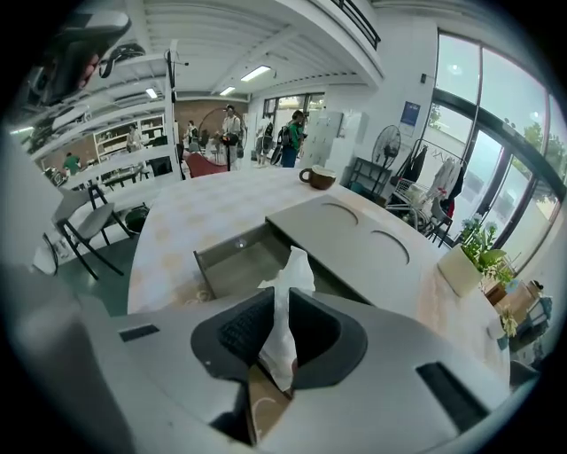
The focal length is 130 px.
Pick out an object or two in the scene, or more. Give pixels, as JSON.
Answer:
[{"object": "crumpled white tissue", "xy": [290, 283]}]

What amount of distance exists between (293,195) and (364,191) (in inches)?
105.84

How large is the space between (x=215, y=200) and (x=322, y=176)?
35.0 centimetres

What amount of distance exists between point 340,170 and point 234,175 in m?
2.63

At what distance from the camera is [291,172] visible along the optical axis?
612mm

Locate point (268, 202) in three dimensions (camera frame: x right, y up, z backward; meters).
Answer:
(-0.040, 0.057, -0.353)

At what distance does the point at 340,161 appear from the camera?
2.51 metres

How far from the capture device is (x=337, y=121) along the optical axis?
230.6 cm

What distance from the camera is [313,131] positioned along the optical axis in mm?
2799

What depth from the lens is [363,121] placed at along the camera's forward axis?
2087mm

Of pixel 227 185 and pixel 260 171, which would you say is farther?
pixel 260 171

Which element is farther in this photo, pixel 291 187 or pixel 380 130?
pixel 380 130

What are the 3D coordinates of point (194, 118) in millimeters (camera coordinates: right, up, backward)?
(-3513, 4157, -3851)

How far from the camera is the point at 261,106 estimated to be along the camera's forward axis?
459.1cm

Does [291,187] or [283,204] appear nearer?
[283,204]

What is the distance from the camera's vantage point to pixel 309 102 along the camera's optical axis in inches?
123.66

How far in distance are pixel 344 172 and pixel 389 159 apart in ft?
3.11

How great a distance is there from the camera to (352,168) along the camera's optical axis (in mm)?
2558
